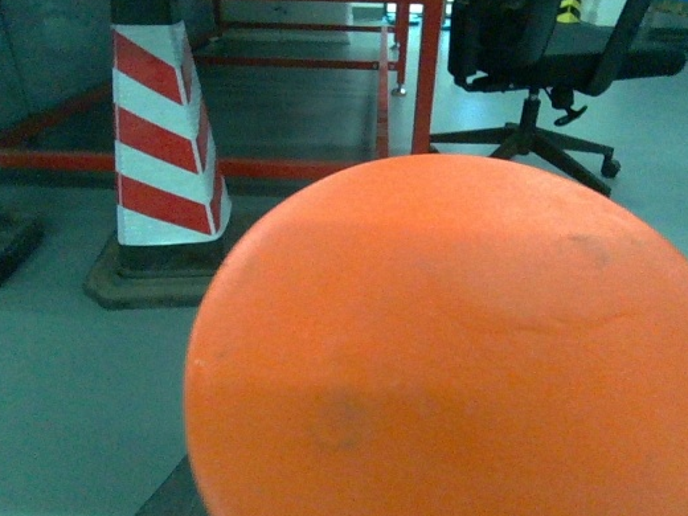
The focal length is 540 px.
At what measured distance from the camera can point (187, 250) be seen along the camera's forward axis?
111.2 cm

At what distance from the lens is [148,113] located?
100.2cm

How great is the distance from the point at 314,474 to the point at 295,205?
0.131 feet

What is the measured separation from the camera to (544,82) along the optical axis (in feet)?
4.371

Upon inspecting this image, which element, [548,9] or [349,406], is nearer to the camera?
[349,406]

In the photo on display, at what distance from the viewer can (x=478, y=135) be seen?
67.18 inches

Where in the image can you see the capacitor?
(478, 368)

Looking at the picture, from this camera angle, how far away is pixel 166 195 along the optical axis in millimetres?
1062

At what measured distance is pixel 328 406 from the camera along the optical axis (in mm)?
64

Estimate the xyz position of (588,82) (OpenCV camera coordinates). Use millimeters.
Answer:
(610, -439, 1321)

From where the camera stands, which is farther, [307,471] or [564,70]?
[564,70]

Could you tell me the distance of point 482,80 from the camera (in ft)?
4.917

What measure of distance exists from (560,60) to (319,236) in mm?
1408

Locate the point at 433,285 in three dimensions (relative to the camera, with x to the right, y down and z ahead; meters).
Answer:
(0.012, 0.004, 0.071)

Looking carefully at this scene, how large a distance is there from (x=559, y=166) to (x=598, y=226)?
1.606 metres

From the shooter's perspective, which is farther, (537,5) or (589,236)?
(537,5)

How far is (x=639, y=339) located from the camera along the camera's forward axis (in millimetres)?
66
